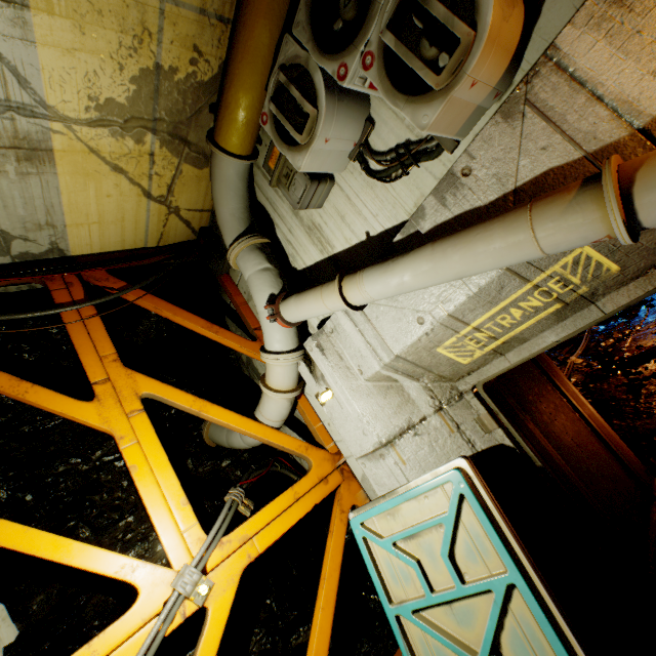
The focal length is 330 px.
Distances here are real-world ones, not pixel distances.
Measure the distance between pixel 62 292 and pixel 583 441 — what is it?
23.2ft

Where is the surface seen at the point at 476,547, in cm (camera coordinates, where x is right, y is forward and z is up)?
(134, 297, -199)

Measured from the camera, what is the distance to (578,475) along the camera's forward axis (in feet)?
11.8

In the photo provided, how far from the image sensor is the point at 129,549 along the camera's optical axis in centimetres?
468

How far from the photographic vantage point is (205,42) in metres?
3.65

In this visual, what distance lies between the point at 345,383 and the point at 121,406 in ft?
9.31

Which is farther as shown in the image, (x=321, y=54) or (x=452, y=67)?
(x=321, y=54)

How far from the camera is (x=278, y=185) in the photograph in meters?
3.84

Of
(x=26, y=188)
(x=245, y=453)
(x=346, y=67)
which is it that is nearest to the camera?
(x=346, y=67)

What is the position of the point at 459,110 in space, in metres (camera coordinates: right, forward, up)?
(0.92, 2.28, 1.52)

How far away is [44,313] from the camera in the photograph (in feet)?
13.9

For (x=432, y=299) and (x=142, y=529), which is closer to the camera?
(x=432, y=299)

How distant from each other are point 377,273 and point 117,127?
3.58 meters

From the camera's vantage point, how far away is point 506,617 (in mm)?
2764

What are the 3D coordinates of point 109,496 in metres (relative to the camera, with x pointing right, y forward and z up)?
(-3.25, 4.87, -2.50)

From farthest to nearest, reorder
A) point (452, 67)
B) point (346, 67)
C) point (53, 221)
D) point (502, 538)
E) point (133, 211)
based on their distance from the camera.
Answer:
point (133, 211) > point (53, 221) > point (502, 538) > point (346, 67) > point (452, 67)

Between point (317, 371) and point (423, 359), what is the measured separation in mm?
1510

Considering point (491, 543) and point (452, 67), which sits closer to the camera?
point (452, 67)

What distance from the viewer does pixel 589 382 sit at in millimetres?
8586

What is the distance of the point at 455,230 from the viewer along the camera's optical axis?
240 centimetres

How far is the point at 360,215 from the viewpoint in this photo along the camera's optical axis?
11.8 ft

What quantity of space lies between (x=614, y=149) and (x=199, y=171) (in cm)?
492

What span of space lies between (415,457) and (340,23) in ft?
13.5
